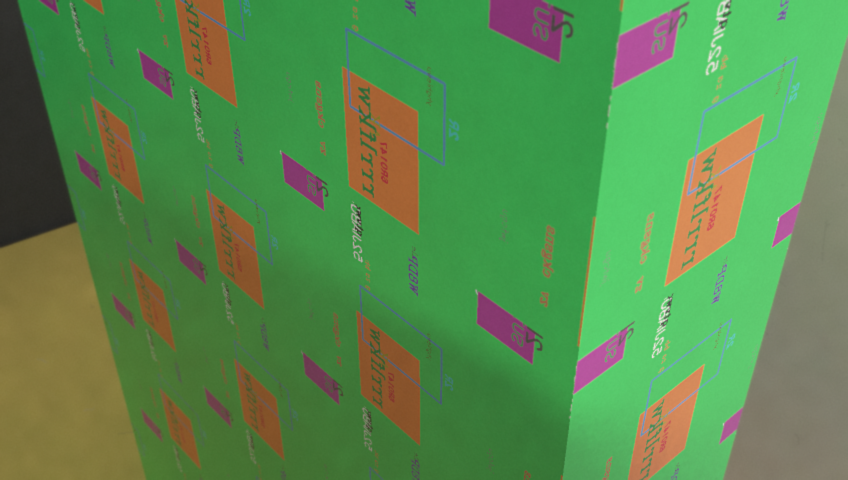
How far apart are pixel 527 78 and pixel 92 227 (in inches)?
7.97

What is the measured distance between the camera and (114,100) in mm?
244

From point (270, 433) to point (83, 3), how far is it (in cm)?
11.1

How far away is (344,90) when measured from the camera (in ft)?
0.54

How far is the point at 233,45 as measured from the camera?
0.19 metres

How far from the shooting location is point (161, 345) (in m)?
0.30

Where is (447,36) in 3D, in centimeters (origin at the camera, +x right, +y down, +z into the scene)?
(0.3, -2.7, 13.9)

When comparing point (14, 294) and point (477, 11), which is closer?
point (477, 11)

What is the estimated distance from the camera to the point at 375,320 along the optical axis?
0.625ft

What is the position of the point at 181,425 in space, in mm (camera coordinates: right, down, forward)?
(-74, 57, 318)

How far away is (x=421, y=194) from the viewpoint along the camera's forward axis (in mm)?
161

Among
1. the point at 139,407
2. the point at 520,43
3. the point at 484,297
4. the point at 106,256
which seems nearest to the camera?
the point at 520,43

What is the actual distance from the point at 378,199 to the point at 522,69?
47 mm

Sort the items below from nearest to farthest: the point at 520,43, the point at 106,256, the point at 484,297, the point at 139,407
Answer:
1. the point at 520,43
2. the point at 484,297
3. the point at 106,256
4. the point at 139,407

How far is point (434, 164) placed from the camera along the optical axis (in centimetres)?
15.4

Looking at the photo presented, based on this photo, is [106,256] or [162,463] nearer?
[106,256]

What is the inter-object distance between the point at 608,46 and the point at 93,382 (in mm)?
369

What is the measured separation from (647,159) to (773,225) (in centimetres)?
5.1

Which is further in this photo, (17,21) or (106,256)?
(17,21)

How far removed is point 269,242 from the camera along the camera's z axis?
211mm

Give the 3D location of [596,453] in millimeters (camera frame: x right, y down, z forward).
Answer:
(28, 35, 169)

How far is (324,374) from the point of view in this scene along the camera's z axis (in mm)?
219

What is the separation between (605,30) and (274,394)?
0.501 feet
